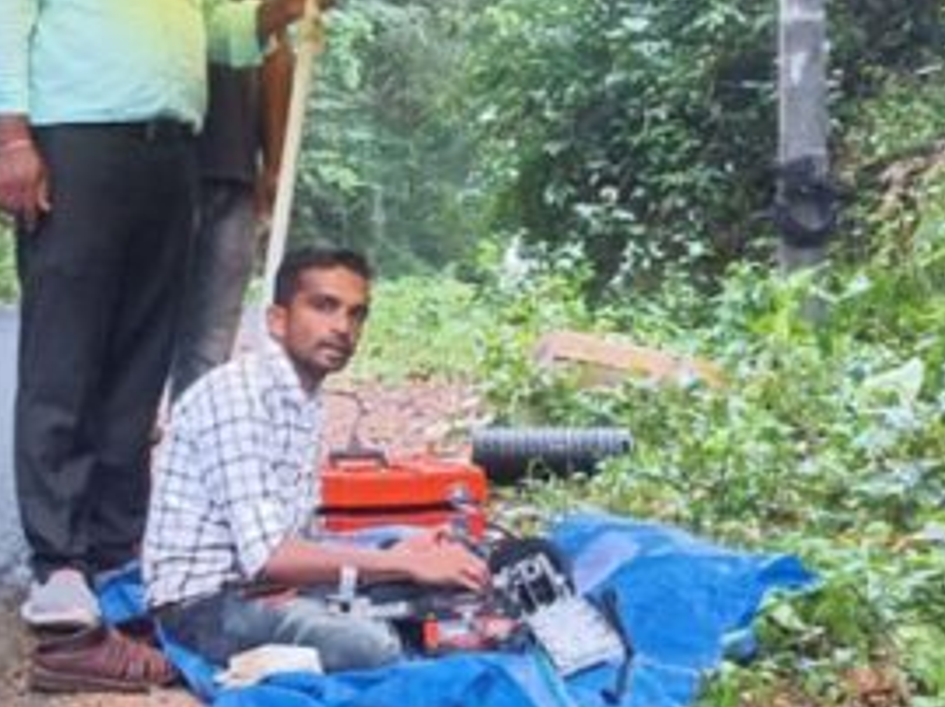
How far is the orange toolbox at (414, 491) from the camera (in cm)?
438.7
